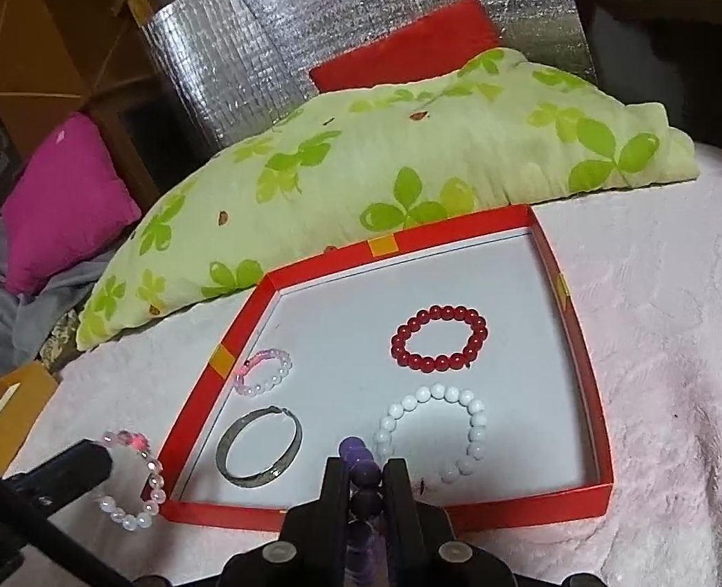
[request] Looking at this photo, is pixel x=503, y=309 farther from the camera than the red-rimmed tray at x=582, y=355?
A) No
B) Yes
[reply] B) Yes
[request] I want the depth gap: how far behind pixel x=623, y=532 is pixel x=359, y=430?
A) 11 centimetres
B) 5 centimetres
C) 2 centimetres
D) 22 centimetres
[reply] A) 11 centimetres
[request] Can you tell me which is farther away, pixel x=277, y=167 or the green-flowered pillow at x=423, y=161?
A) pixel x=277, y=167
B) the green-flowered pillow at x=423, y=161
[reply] A) pixel x=277, y=167
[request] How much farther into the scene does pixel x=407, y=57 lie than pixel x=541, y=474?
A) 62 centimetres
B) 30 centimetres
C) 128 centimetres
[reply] A) 62 centimetres
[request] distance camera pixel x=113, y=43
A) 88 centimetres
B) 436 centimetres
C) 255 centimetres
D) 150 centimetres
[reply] A) 88 centimetres
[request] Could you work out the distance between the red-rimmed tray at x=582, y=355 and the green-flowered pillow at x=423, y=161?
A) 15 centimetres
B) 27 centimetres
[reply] B) 27 centimetres
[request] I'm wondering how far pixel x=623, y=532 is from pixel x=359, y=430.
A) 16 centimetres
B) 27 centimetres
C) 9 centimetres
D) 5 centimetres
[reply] A) 16 centimetres
